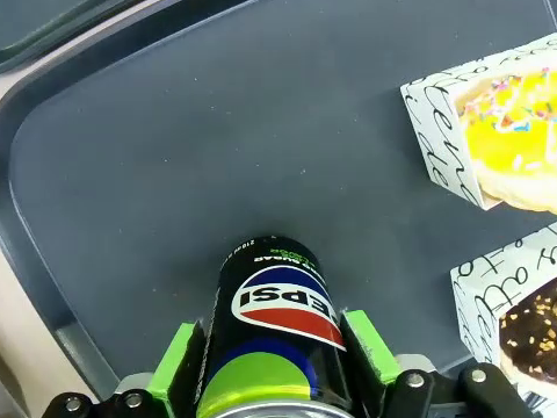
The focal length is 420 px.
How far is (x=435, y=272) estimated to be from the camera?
21.9 cm

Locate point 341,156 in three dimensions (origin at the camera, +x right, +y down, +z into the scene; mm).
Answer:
(30, -25, 199)

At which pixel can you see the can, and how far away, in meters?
[270,321], 0.129 meters

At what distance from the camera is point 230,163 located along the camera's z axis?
0.644 feet

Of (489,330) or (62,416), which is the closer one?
(62,416)

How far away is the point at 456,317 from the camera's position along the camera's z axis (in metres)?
0.230

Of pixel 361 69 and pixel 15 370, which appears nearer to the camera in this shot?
pixel 361 69

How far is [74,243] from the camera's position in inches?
7.95

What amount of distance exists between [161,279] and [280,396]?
0.128m

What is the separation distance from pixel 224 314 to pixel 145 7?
0.141 meters

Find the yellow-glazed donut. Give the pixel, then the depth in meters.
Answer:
(555, 129), 0.125 meters

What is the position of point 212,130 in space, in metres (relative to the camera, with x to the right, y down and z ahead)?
(-0.030, -0.036, 0.192)

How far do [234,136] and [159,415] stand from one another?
5.11 inches

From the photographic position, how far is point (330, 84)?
0.189 metres

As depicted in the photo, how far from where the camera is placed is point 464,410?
95mm

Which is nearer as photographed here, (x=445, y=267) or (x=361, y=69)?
(x=361, y=69)

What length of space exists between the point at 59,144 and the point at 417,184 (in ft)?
0.592

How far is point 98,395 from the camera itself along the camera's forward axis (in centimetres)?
22.8

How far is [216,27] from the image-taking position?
0.179 metres
